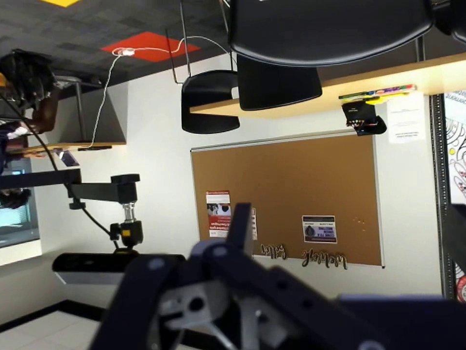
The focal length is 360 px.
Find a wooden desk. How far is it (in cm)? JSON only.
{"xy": [432, 73], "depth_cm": 157.9}
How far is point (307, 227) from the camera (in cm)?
293.2
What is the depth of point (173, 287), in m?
0.11
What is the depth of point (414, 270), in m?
2.50
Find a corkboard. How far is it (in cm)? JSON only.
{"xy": [282, 184], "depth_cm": 303.1}
